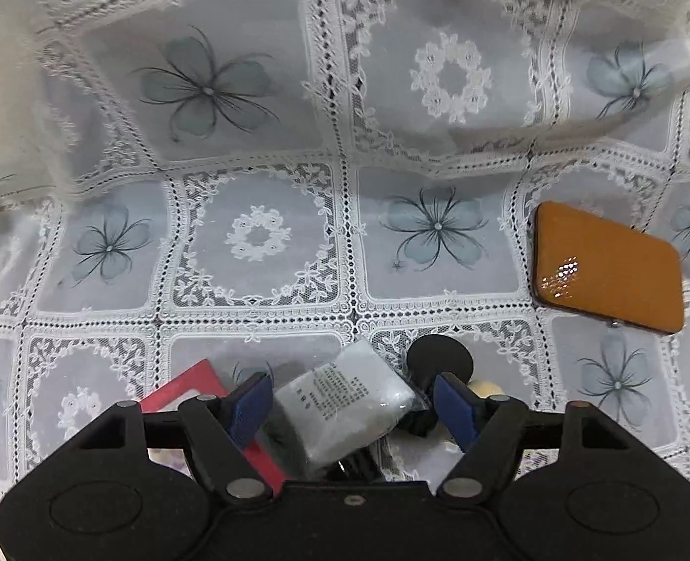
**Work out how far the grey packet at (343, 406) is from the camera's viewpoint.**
In this image, the depth of the grey packet at (343, 406) is roughly 16.2 cm.

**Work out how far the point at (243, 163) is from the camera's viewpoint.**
In this image, the depth of the point at (243, 163) is roughly 22.2 cm.

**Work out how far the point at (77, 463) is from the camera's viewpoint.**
In this image, the depth of the point at (77, 463) is roughly 5.3 cm.

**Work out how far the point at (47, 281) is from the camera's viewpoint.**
In this image, the depth of the point at (47, 281) is roughly 22.1 cm.

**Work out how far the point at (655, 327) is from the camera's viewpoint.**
In this image, the depth of the point at (655, 327) is roughly 20.5 cm.

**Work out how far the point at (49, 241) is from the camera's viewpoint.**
In this image, the depth of the point at (49, 241) is roughly 23.8 cm.

